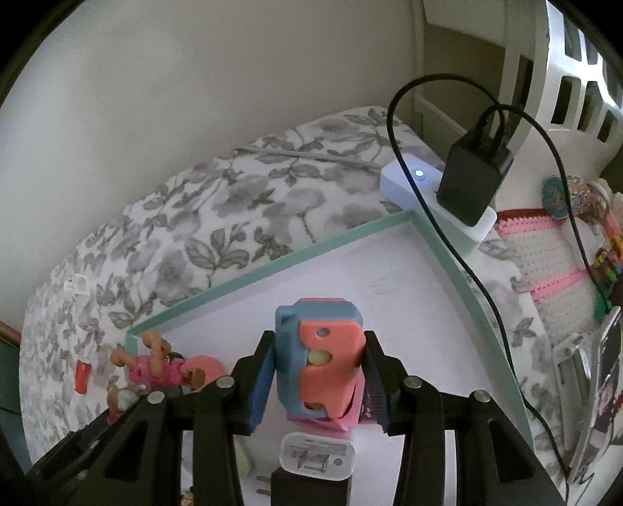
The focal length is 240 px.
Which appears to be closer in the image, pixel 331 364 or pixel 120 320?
pixel 331 364

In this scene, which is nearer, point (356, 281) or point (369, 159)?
point (356, 281)

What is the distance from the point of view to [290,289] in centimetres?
19.8

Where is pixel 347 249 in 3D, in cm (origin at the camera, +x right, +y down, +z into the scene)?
(2.6, -2.0, 19.4)

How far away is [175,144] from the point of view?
0.32m

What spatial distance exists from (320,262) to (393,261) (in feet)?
0.20

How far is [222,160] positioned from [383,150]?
0.23 metres

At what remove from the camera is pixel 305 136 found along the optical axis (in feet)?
1.00

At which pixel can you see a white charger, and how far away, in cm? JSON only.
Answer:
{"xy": [317, 455], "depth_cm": 10.3}

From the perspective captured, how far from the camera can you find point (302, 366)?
0.332 ft

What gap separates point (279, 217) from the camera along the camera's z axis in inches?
9.28

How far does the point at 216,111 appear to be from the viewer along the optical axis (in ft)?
0.99

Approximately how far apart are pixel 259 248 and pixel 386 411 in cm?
19.0

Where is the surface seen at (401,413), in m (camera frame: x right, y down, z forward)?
(0.028, 0.046, 0.066)

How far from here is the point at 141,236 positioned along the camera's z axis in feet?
0.92

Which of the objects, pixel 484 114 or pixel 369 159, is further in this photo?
pixel 369 159

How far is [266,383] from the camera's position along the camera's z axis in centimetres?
9.3

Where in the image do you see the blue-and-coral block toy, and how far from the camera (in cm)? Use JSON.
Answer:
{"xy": [317, 358], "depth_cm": 10.1}

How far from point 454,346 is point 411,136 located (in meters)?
0.27
